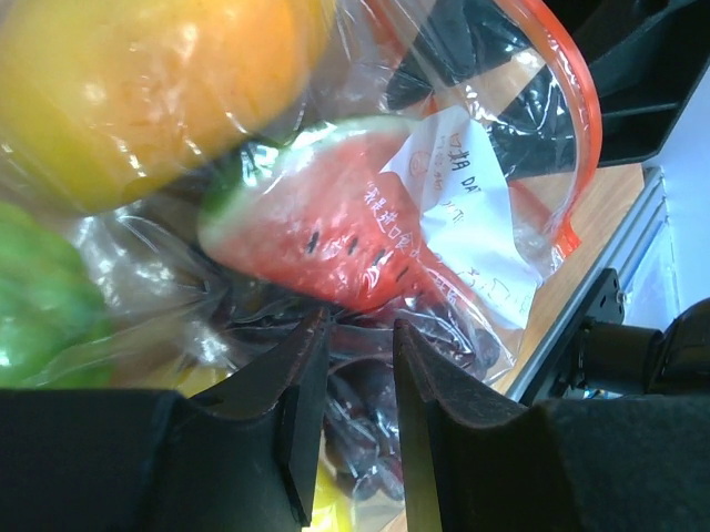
Query: Suppose a pointer is wrongly resting on the white label @ <455, 212> instead of the watermelon slice @ <322, 238>. To fix it, should it slide right or left in the picture?
Result: Left.
Query: Viewing this image upside down (turned, not mirrored), which side of the watermelon slice @ <322, 238> is the white label @ <455, 212> on, right or left?
Result: Left.
